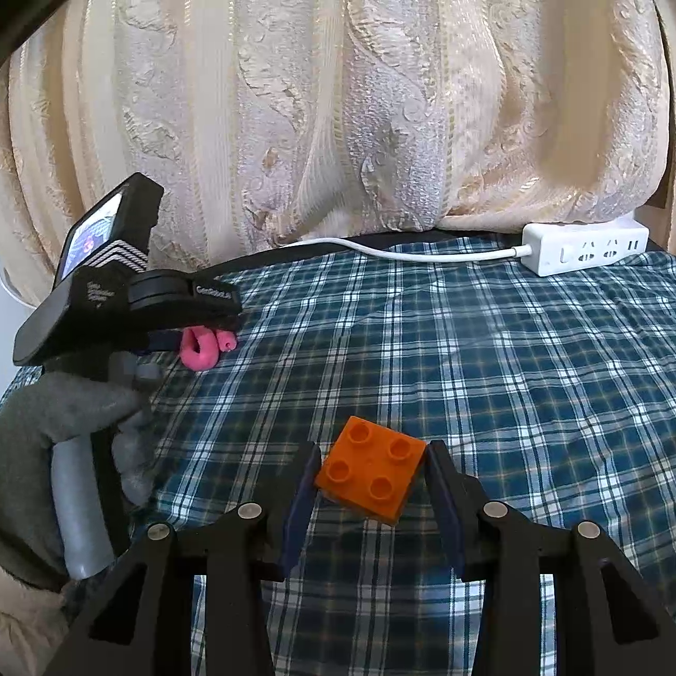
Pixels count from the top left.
[request] Quick one: depth of the white power strip located at column 559, row 247 in centimeters? Digits only.
[reply] 24.3
[request] Quick one: depth of the orange studded plastic brick in centimeters? Digits only.
[reply] 10.5
[request] Quick one: depth of the blue checked cloth in centimeters? Digits only.
[reply] 15.9
[request] The orange studded plastic brick: how wide in centimeters? Digits only.
[reply] 3.0
[request] How distant is the blue checked cloth located at column 600, row 393 from the orange studded plastic brick located at column 368, row 470 in centimeters? Digits only.
[reply] 14.9
